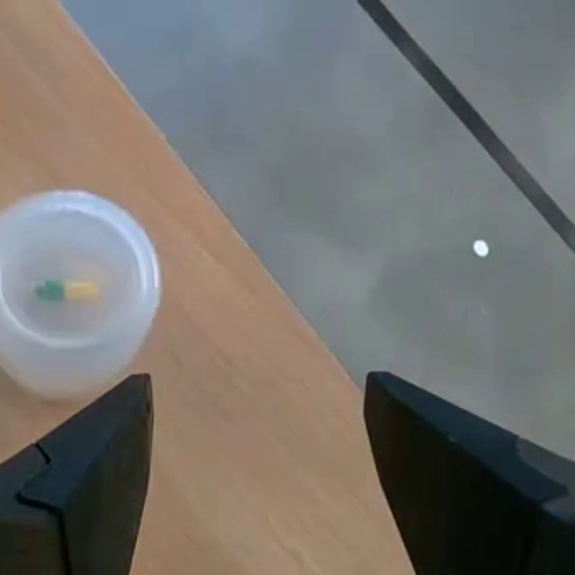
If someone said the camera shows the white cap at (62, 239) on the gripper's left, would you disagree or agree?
Agree
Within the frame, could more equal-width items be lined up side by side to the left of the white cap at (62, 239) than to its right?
No
